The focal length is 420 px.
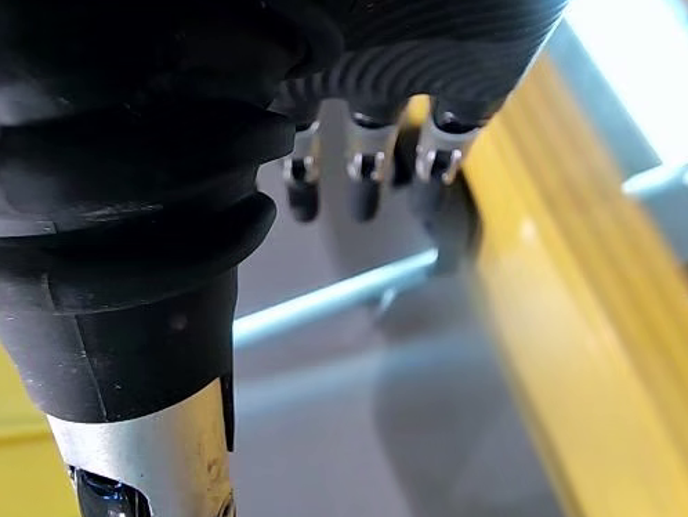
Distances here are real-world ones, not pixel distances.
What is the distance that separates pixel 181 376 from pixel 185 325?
1.1 centimetres

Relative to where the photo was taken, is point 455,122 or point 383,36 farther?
point 455,122

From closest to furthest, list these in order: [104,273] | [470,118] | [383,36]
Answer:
[104,273]
[383,36]
[470,118]

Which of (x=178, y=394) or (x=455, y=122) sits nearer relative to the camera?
(x=178, y=394)

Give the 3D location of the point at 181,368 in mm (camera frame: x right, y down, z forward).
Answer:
(-30, 20, 73)

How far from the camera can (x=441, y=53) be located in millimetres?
94

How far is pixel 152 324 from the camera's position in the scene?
0.065 m

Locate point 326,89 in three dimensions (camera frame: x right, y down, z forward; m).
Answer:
(-0.005, -0.042, 0.105)

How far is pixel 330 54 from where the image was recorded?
0.243ft

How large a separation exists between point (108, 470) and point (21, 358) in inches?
1.10

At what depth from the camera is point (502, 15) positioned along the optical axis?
8.5cm

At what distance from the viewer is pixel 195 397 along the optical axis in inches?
3.05

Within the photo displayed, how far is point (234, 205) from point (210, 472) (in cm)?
5.9

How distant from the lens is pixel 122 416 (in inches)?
2.81

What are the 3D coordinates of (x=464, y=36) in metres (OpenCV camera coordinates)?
(0.025, -0.046, 0.090)

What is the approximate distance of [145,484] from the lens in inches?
3.09

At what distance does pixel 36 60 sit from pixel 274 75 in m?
0.035

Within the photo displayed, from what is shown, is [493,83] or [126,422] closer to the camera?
[126,422]

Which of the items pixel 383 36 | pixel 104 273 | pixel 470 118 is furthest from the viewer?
pixel 470 118

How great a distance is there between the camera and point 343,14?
0.075 meters

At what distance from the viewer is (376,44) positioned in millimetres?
85
